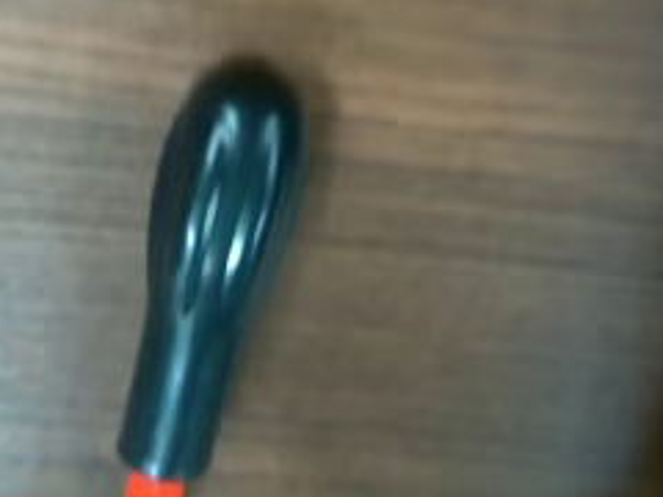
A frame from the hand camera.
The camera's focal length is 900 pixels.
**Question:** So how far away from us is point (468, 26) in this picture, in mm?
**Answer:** 148 mm

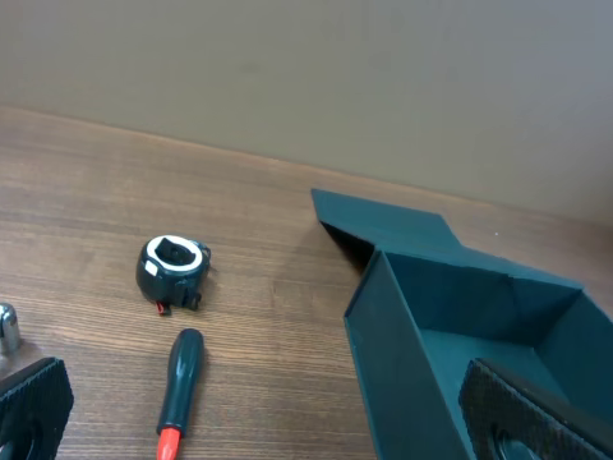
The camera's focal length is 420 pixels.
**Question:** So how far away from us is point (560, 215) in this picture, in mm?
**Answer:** 777 mm

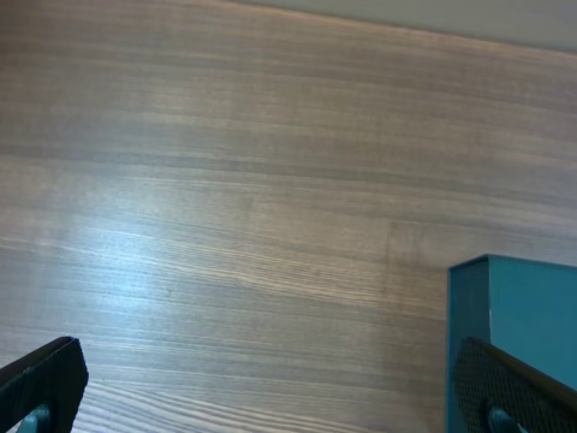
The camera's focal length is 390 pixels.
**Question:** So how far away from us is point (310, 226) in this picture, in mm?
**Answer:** 450 mm

